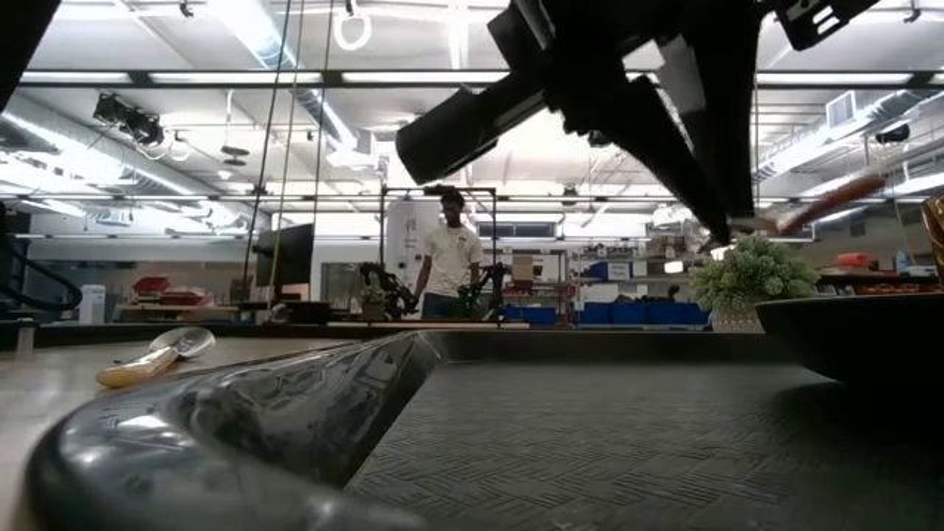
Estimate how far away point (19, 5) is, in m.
0.313
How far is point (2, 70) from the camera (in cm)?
33.3
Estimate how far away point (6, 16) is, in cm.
31.4
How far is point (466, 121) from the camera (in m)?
0.161
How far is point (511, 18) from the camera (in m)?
0.228
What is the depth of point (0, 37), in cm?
32.0
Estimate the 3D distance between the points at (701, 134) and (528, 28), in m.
0.081
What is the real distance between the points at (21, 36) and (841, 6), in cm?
55.2
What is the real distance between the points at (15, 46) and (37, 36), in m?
0.015
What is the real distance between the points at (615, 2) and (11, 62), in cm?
40.8
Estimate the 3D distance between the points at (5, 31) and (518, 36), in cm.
35.0
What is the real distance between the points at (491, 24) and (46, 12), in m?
0.315
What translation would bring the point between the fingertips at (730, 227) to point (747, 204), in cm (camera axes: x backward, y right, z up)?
1.1, 0.0, 0.8
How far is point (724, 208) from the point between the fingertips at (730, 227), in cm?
1.4
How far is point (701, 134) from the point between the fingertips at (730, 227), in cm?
3.8
